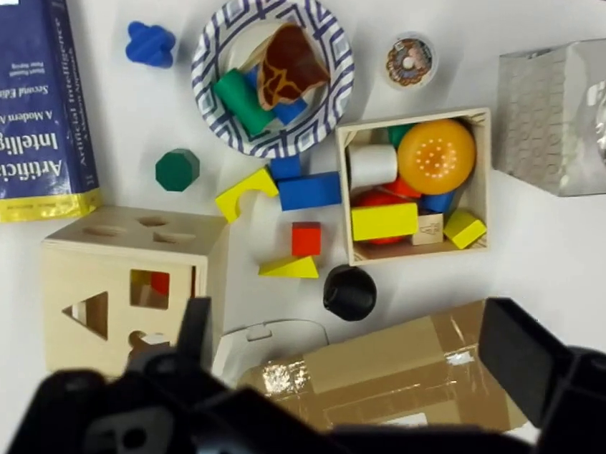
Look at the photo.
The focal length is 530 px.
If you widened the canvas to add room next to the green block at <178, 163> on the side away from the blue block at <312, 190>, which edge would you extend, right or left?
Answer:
Left
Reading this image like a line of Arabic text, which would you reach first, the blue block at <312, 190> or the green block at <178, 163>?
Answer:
The blue block
